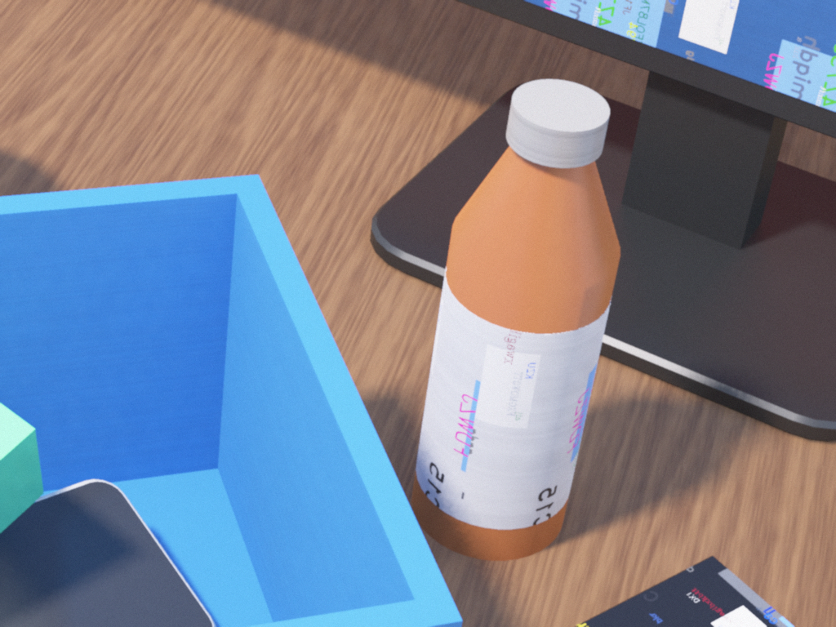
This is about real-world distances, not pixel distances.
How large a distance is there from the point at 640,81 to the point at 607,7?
16.5cm

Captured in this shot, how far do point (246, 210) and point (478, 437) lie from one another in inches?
4.23

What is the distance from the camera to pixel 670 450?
29.16 inches

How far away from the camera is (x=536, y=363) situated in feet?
2.070

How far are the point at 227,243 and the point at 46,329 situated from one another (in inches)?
2.52

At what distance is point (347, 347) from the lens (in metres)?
0.768

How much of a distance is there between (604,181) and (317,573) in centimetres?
32.9

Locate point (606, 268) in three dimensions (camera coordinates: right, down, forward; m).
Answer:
(0.059, -0.014, 0.623)

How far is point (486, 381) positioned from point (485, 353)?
0.036 feet

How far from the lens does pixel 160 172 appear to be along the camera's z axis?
2.782ft

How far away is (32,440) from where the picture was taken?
578 millimetres

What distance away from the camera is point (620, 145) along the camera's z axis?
2.915ft

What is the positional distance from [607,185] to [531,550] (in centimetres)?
22.7

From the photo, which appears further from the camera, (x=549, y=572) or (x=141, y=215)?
(x=549, y=572)

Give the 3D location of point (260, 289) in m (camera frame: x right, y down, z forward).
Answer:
(-0.049, -0.007, 0.614)

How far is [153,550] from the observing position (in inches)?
25.06

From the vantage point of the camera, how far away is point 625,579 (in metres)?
0.683

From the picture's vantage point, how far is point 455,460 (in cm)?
66.3

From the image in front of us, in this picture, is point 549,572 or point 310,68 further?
point 310,68

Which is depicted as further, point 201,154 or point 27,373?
point 201,154

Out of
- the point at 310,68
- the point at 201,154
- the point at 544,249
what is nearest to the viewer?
the point at 544,249

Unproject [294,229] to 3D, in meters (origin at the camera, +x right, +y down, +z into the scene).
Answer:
(-0.051, -0.035, 0.826)

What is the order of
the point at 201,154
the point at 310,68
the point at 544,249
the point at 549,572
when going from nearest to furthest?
the point at 544,249 < the point at 549,572 < the point at 201,154 < the point at 310,68
